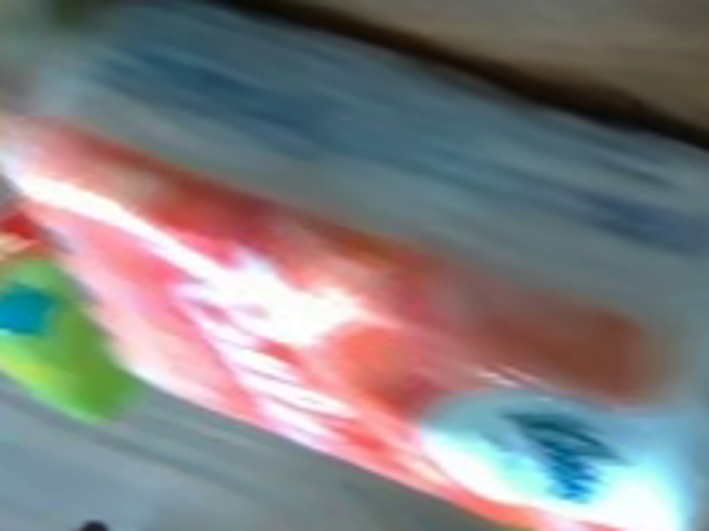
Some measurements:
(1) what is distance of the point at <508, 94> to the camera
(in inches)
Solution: 4.5in
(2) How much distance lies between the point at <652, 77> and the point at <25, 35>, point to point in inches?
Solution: 2.5in
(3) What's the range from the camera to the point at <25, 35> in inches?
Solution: 4.7in
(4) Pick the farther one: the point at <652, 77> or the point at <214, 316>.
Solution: the point at <214, 316>
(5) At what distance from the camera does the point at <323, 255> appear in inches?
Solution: 4.3in
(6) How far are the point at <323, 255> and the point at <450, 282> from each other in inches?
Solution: 0.5in
